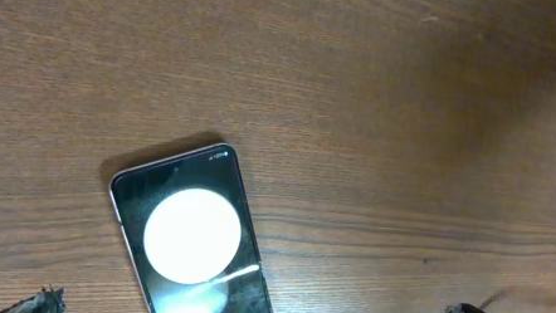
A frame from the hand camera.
For the surface at x=108, y=155 and the surface at x=385, y=309, whose distance to the camera is larger? Answer: The surface at x=385, y=309.
For the surface at x=453, y=131 and the surface at x=213, y=172, whose distance to the camera is larger? Answer: The surface at x=453, y=131.
For the surface at x=27, y=170 and the surface at x=440, y=160, whose distance to the camera is larger? Answer: The surface at x=440, y=160.
depth of the surface at x=66, y=270
No need to be exact. Write numbers in words. Answer: Eight inches.
how far apart the surface at x=385, y=309 and the surface at x=453, y=131
No need to be exact. Write numbers in words. Answer: Six inches.
Please compute the straight-line distance between the surface at x=27, y=170 and the surface at x=440, y=160. No need to be exact. Write numbers in words. Answer: Eleven inches.
How far is it from the surface at x=213, y=172 over to the surface at x=66, y=270? No need to be exact. Write numbers in words. Answer: Four inches.
